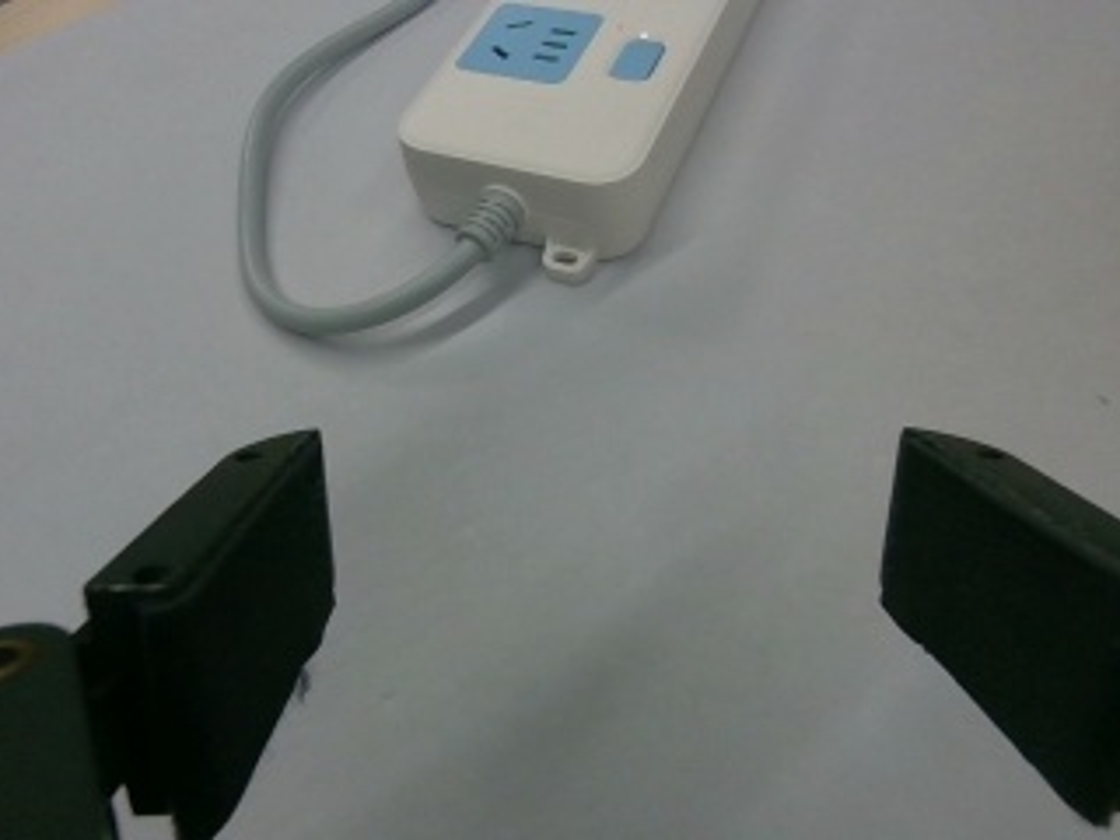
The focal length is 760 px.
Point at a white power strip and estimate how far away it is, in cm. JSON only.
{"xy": [558, 113], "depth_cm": 20.1}
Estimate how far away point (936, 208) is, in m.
0.21
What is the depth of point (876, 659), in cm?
14.8
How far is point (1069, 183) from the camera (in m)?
0.21
